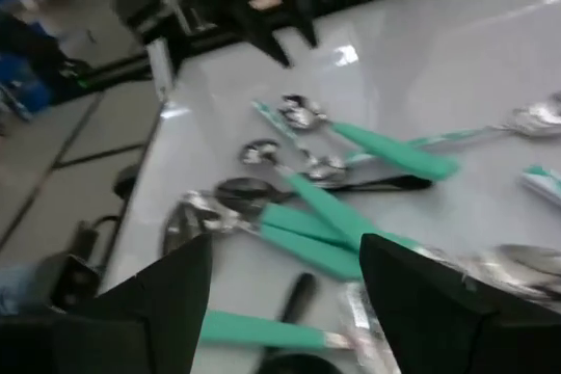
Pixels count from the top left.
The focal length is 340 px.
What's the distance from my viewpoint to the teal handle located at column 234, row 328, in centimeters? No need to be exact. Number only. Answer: 20
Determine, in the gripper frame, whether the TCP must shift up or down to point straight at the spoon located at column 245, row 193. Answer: down
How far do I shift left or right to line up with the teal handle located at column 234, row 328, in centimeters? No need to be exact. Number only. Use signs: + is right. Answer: -2
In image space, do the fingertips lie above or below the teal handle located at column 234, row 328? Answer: above
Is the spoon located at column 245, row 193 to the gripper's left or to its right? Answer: left
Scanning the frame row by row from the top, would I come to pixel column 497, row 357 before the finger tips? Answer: no
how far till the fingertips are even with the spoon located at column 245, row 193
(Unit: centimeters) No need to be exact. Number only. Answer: 16
